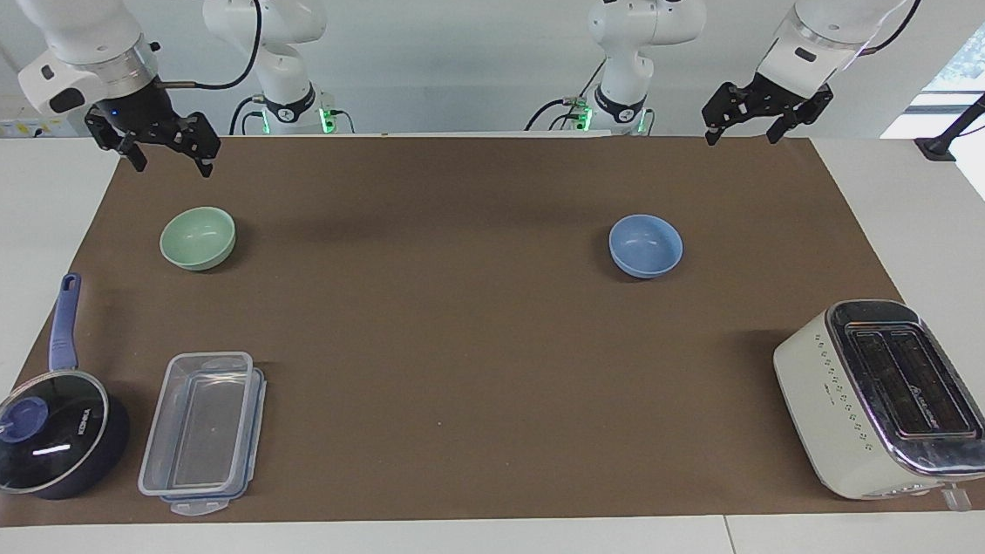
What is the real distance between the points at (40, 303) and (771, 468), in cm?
128.1
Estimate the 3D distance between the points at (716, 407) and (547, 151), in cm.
63.2
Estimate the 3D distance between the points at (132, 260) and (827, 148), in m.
1.535
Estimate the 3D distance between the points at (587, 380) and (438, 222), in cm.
42.4
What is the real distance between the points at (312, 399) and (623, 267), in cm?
61.9
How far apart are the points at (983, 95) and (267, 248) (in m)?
1.571
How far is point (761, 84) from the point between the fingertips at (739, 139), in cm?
12.4
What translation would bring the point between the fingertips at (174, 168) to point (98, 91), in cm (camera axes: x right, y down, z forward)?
1.6, -5.7, -18.2
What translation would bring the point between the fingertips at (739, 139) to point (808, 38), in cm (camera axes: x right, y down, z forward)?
-2.9, -7.1, -19.5
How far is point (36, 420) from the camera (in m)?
0.730
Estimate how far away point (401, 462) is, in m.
0.831
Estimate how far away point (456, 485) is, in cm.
81.3
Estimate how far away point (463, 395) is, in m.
0.893
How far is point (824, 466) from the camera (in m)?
0.800
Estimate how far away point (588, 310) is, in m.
0.991
